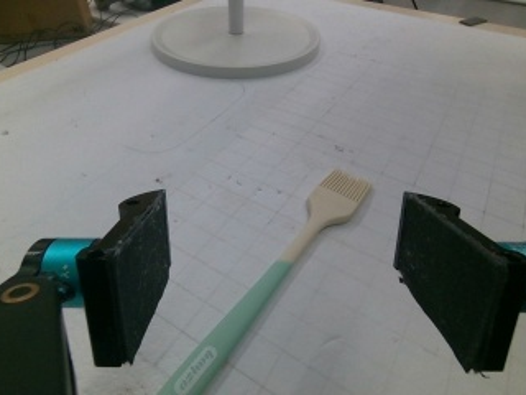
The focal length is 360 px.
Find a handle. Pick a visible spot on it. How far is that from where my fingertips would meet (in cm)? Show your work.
Where the fingertips would meet: at (278, 220), depth ≈ 11.4 cm
Handle: at (221, 349), depth ≈ 17.2 cm
Forward = object depth - fingertip depth = 17.2 - 11.4 = 5.8 cm
Right of the fingertips ≈ -2.3 cm
Down from the fingertips ≈ 6.6 cm
Straight-line distance = √(forward² + right² + down²) = √(5.8² + (-2.3)² + 6.6²) = 9.1 cm
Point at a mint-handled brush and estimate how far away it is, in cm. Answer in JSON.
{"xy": [336, 198], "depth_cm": 24.0}
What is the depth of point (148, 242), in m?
0.09
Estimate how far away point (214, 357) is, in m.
0.17
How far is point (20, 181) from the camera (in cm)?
26.0
